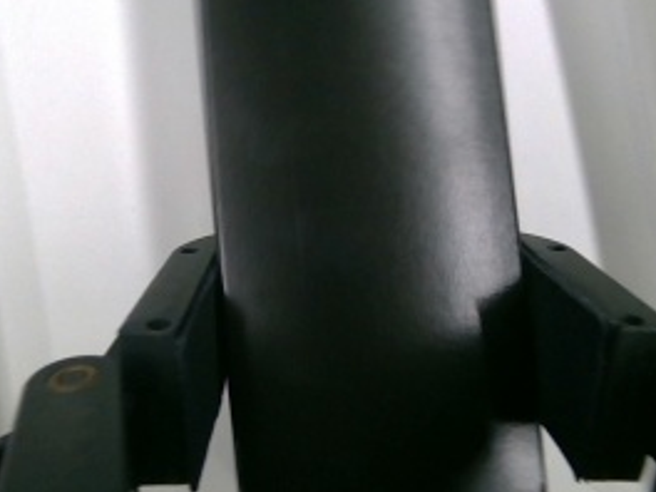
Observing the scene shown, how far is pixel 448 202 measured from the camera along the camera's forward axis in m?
0.082

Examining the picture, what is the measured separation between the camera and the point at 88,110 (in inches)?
5.45

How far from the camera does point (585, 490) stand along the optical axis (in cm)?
15.3

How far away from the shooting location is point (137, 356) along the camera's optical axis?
2.66 inches

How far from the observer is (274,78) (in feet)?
0.270

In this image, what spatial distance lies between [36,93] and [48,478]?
11.7cm

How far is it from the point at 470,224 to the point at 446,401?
2.6 centimetres

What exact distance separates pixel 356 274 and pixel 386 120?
0.024 m

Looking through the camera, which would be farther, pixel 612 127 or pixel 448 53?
pixel 612 127

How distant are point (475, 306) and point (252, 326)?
0.033 m

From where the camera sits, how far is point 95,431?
0.185 ft

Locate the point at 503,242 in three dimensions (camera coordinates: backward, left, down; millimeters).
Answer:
(-83, -27, -1)

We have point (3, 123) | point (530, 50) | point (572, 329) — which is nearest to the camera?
point (572, 329)

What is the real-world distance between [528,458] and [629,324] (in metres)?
0.025

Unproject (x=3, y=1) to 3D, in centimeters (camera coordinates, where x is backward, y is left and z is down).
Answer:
(-13.6, 8.4, -6.3)

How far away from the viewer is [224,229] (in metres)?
0.083

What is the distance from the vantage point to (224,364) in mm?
84

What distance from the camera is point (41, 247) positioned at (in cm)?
13.7

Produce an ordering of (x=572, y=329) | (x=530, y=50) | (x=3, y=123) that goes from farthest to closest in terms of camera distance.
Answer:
1. (x=530, y=50)
2. (x=3, y=123)
3. (x=572, y=329)

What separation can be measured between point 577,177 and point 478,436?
106mm

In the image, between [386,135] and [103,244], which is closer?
[386,135]

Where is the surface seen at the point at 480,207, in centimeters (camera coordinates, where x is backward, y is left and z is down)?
(-8.3, -2.3, -0.6)

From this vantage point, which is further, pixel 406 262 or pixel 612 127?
pixel 612 127
